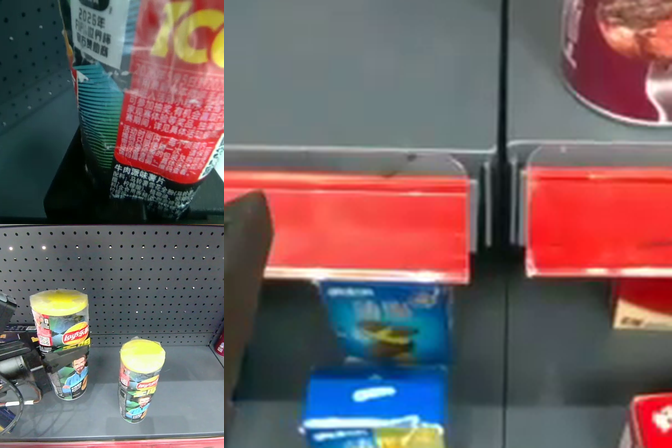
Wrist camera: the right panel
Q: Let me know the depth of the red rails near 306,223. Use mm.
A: 250 mm
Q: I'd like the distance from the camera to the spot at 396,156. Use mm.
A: 246 mm
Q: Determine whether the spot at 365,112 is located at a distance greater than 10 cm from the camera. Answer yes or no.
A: yes
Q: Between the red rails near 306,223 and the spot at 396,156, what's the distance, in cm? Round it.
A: 4 cm
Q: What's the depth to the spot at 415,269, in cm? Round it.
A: 25 cm
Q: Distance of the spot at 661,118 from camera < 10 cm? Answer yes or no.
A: no
